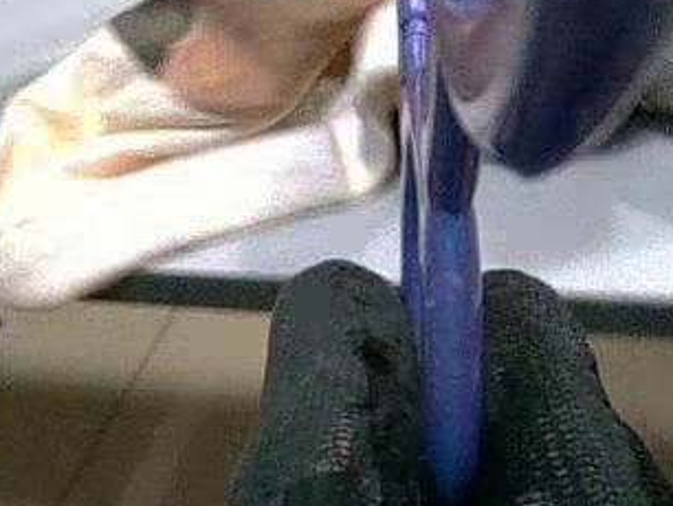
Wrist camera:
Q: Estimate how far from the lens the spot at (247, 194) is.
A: I'd estimate 12.0 inches.
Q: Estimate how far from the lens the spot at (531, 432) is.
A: I'd estimate 2.6 inches.
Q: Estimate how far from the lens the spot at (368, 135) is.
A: I'd estimate 11.8 inches.
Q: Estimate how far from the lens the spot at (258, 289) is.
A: I'd estimate 11.4 inches.
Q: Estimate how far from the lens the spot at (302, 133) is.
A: I'd estimate 12.2 inches.
